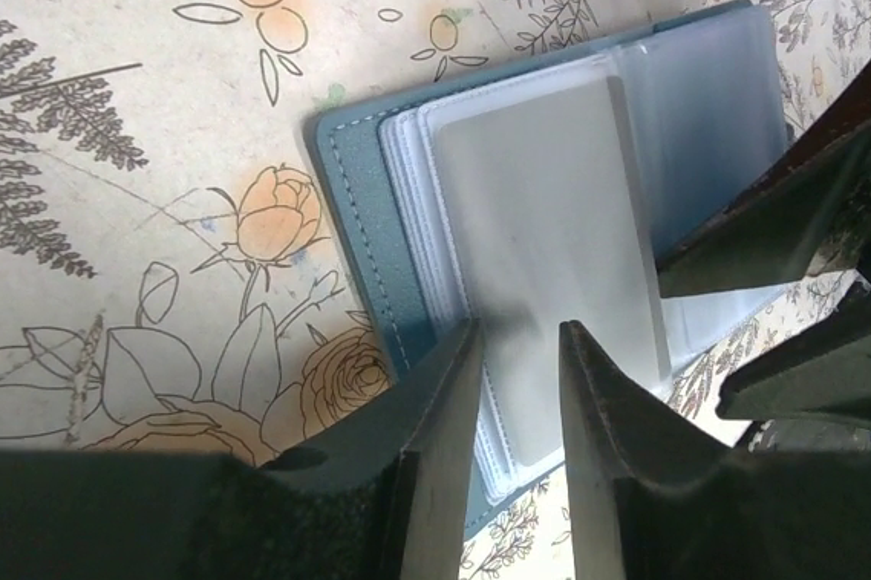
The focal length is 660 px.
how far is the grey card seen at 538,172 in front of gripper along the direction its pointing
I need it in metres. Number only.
0.040
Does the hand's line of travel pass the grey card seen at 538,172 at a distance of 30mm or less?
Yes
